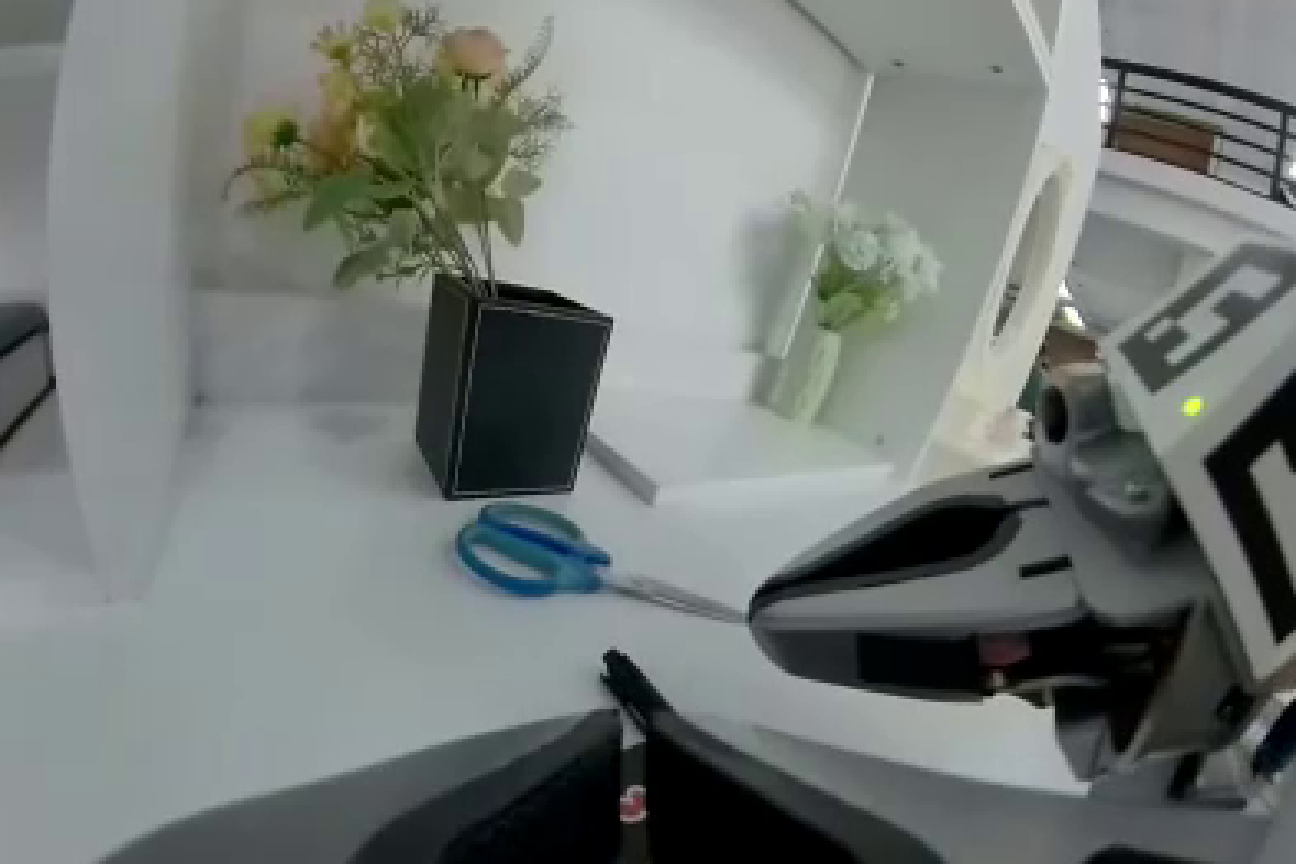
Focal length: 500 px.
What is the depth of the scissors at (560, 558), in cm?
26.0
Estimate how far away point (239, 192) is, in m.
0.250
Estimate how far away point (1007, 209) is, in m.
0.450
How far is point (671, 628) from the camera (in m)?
0.232
